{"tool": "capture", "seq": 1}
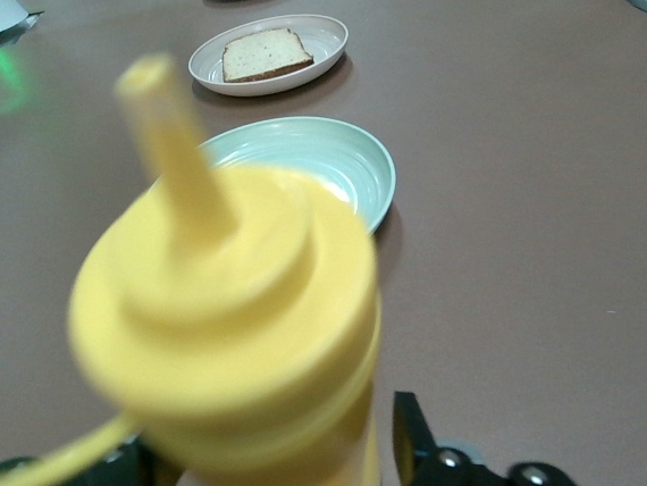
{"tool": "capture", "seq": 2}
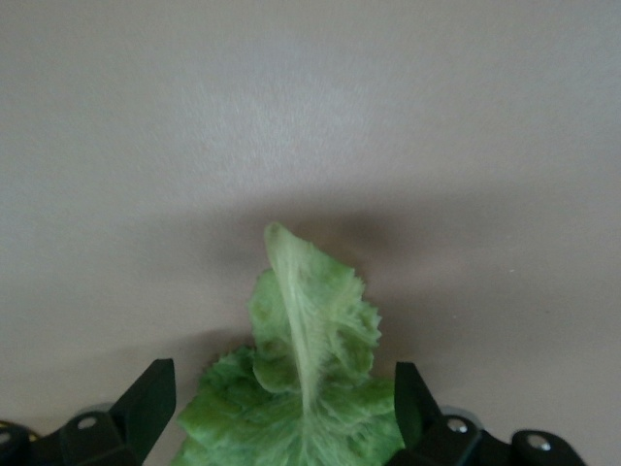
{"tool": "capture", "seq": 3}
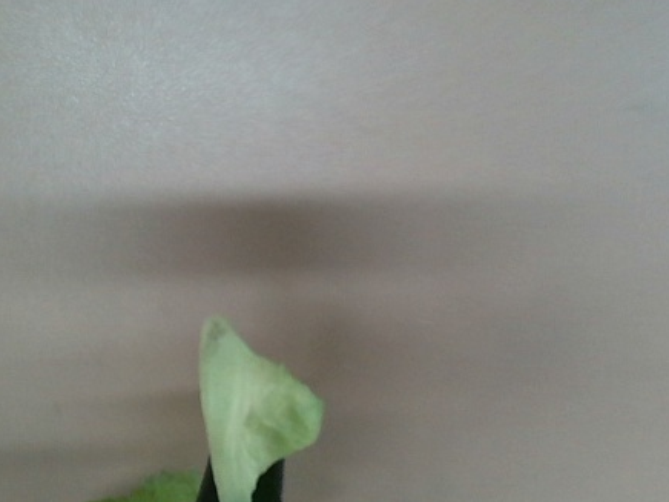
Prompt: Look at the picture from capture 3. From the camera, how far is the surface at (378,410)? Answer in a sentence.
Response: The depth at the surface at (378,410) is 24.0 cm.

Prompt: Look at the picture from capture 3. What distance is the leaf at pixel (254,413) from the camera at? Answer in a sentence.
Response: The leaf at pixel (254,413) sits 15.6 cm from the camera.

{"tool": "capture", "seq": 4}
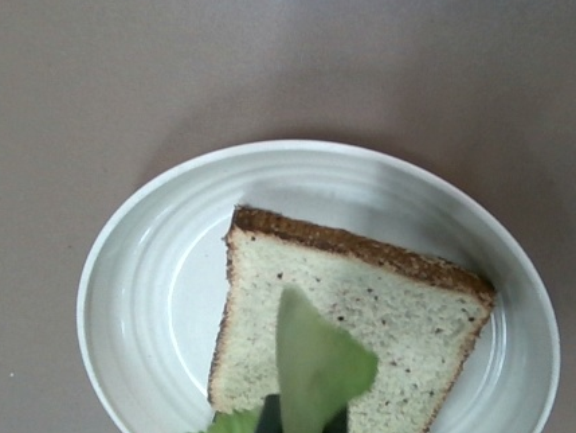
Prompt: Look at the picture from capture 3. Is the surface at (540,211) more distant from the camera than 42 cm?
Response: no

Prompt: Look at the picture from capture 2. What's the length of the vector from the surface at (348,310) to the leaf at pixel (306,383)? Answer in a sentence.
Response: Going straight from the surface at (348,310) to the leaf at pixel (306,383) covers 3.7 cm.

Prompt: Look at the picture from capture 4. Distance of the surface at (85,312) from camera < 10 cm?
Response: no

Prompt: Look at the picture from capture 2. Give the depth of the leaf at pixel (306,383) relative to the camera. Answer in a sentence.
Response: The leaf at pixel (306,383) has a depth from the camera of 16.4 cm.

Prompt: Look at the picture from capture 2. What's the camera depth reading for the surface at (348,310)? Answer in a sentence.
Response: The surface at (348,310) appears at a camera distance of 16.7 cm.

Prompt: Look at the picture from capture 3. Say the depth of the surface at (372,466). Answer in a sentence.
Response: The depth at the surface at (372,466) is 24.4 cm.

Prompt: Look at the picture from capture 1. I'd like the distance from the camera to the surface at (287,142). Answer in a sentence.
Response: The surface at (287,142) is at a depth of 40.2 cm.

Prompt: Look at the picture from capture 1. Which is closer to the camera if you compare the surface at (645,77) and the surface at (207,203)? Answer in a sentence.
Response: Looking at the surface at (645,77) and the surface at (207,203), the camera sits closer to the surface at (207,203).

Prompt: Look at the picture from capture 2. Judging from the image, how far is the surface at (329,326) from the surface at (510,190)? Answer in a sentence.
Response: Between the surface at (329,326) and the surface at (510,190), the distance is 10.5 cm.

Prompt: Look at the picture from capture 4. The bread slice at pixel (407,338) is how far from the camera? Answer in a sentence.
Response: The camera is separated from the bread slice at pixel (407,338) by 20.7 cm.

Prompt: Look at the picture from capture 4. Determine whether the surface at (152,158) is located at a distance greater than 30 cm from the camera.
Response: no

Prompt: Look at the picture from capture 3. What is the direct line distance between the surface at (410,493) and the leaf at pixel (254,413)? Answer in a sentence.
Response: Going straight from the surface at (410,493) to the leaf at pixel (254,413) covers 12.3 cm.

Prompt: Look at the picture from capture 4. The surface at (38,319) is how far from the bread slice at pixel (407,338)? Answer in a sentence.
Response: The Euclidean distance from the bread slice at pixel (407,338) to the surface at (38,319) measures 18.3 cm.

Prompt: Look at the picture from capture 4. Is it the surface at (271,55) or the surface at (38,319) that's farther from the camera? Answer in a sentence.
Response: When the surface at (271,55) and the surface at (38,319) are compared by camera distance, the farther is the surface at (38,319).

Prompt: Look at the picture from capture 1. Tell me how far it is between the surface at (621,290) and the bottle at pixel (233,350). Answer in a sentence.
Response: Going straight from the surface at (621,290) to the bottle at pixel (233,350) covers 25.9 cm.

